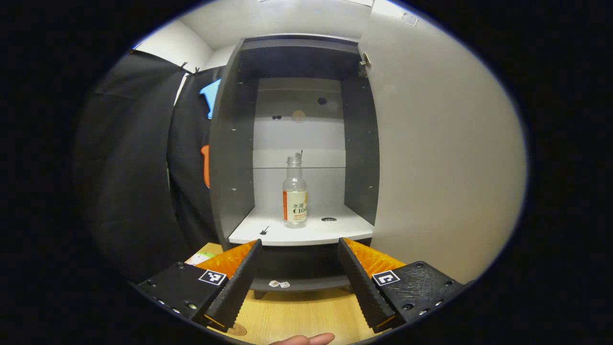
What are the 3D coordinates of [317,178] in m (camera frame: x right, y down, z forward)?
(0.047, 0.019, 0.567)

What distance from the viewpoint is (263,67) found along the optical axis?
1.321ft

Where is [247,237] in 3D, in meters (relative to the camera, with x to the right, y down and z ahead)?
(-0.125, 0.155, 0.288)

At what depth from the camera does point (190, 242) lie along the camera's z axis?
0.689 metres

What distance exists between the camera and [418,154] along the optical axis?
190 millimetres

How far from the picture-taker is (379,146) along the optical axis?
12.04 inches

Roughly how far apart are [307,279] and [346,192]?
37.3 cm

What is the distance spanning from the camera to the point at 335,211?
0.499 m

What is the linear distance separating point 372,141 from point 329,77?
0.400m

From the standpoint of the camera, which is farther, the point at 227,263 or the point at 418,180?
the point at 418,180

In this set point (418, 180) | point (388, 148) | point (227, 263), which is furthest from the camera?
point (388, 148)

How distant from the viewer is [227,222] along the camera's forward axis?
29.2 centimetres

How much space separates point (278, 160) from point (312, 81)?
405 mm

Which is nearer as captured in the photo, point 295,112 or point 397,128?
point 397,128

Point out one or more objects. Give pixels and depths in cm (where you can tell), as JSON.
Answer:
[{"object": "white shelf", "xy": [306, 232], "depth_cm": 33.0}, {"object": "open dark cabinet", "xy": [229, 158], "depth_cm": 32.3}, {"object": "clear bottle", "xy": [294, 191]}, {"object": "wooden table", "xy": [306, 312]}, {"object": "small round brown disc", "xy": [236, 329]}, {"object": "pale cabinet door", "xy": [441, 167]}]

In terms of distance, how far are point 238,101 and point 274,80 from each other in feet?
0.952

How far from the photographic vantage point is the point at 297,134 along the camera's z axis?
1.796 ft

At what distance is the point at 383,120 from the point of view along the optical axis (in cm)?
28.1
